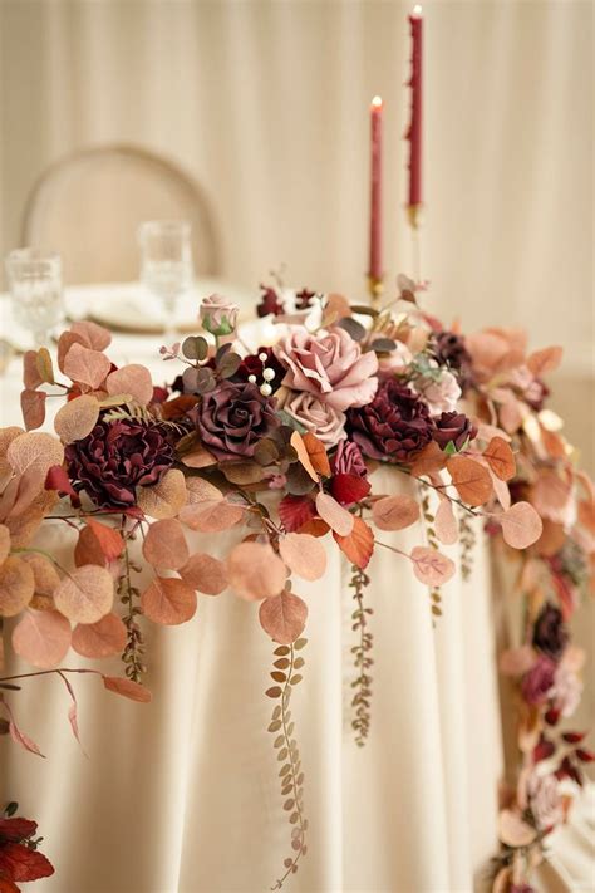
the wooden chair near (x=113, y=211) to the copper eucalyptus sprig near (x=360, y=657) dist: 1.89 meters.
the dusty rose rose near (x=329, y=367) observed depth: 1.47 meters.
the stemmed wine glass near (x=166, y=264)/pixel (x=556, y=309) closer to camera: The stemmed wine glass near (x=166, y=264).
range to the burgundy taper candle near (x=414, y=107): 1.70 meters.
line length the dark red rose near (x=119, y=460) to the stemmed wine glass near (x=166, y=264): 0.60 meters.
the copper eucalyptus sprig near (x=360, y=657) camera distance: 1.52 meters.
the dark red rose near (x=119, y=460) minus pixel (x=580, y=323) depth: -1.45 meters.
